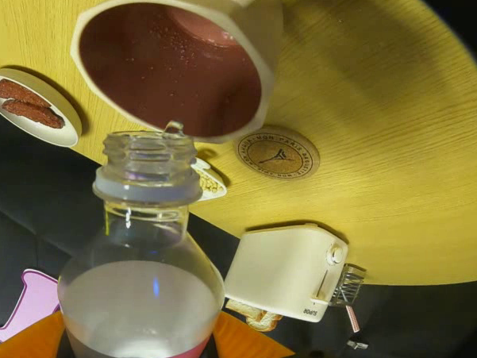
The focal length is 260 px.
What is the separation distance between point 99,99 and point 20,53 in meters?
0.14

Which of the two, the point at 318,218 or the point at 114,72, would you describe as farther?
the point at 318,218

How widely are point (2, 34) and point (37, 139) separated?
1.570 ft

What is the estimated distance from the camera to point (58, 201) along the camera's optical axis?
0.53m

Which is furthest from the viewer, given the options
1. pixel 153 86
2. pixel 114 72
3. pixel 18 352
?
pixel 153 86

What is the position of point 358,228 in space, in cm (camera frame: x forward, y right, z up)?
(40.3, 21.2, -8.4)

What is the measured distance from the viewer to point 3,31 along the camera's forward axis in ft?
0.54

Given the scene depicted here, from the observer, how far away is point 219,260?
69.4cm

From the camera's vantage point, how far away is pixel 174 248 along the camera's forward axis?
85 mm

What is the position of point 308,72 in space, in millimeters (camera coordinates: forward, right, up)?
(183, 62, 92)

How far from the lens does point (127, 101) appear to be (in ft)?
0.40

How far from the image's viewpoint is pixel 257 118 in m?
0.10

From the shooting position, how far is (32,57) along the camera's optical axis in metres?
0.22

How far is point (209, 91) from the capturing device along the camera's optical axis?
146 millimetres

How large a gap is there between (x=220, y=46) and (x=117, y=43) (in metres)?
0.08

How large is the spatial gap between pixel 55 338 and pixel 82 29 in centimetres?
14.8

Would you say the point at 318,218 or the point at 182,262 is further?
the point at 318,218
